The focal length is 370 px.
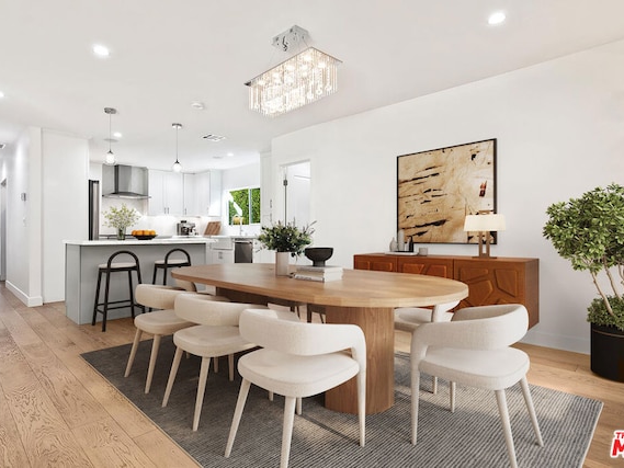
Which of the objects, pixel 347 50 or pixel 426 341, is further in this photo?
pixel 347 50

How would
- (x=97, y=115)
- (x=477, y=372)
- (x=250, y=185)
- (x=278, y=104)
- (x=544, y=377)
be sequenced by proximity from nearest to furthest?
(x=477, y=372)
(x=544, y=377)
(x=278, y=104)
(x=97, y=115)
(x=250, y=185)

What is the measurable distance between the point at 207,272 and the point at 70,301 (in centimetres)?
266

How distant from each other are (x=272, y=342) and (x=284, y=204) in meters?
4.64

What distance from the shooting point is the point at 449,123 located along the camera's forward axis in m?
3.95

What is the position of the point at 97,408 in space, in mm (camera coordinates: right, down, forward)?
(-1259, 1021, 2153)

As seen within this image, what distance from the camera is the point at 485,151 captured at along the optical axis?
366 cm

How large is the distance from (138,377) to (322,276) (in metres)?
1.55

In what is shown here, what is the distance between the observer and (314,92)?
3.06m

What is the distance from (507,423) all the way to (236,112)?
14.2 feet

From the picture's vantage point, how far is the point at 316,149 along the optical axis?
17.6 feet

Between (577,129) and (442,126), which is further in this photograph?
(442,126)

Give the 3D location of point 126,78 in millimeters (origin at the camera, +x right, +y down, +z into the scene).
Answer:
(-1812, -1523, 3593)

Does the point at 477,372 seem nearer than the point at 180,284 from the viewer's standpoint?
Yes

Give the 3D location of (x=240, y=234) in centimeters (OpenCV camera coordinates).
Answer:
(-163, 0, 842)

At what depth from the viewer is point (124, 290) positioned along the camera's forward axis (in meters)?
4.55

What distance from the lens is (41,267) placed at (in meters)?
5.34

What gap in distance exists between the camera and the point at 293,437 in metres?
1.82

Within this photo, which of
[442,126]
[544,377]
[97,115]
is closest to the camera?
[544,377]

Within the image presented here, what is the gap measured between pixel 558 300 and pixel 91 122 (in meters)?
5.89

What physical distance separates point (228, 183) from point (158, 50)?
572 cm

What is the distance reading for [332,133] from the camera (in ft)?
16.8

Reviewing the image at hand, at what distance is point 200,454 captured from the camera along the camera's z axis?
1.68m
